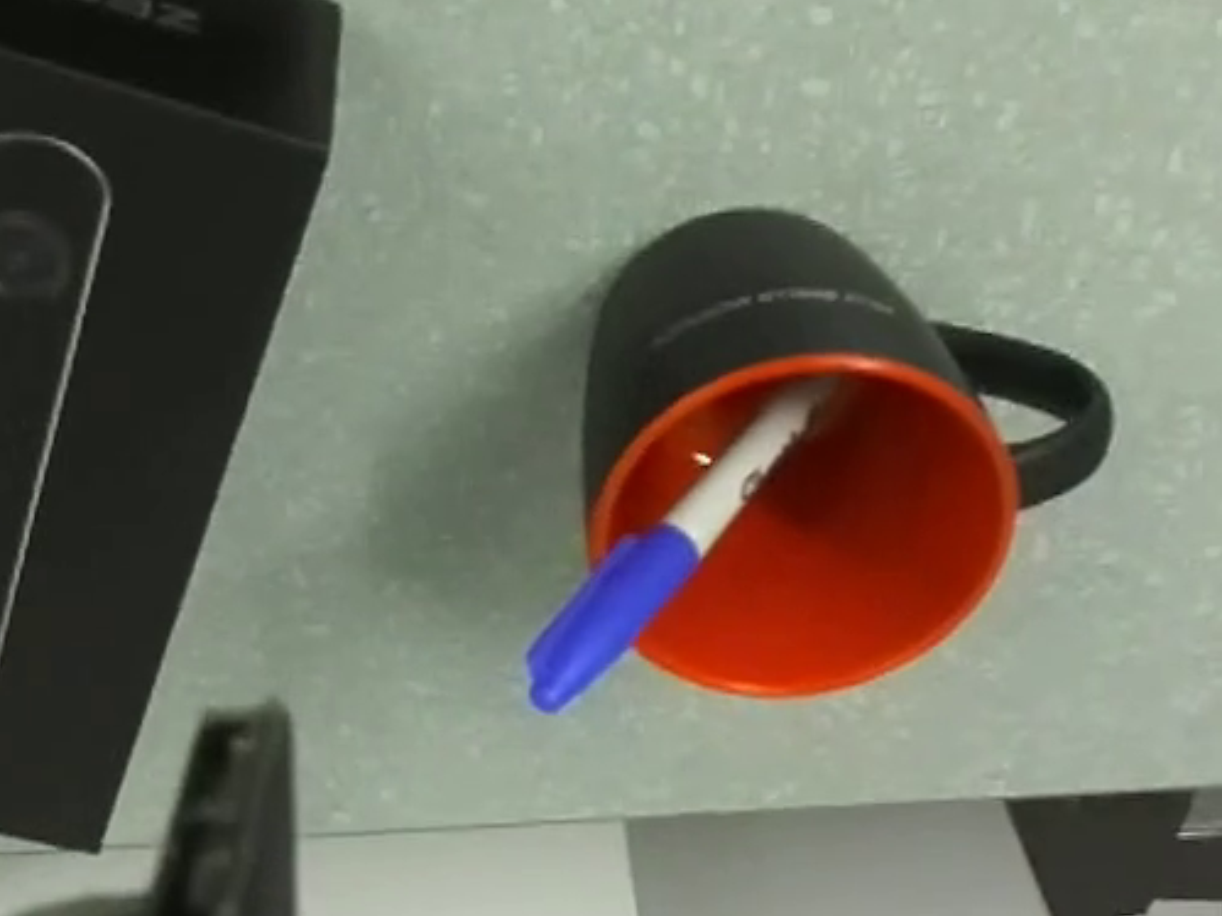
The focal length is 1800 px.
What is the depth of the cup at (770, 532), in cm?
39.4
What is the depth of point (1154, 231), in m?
0.44
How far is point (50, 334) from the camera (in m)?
0.36
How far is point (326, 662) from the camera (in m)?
0.52
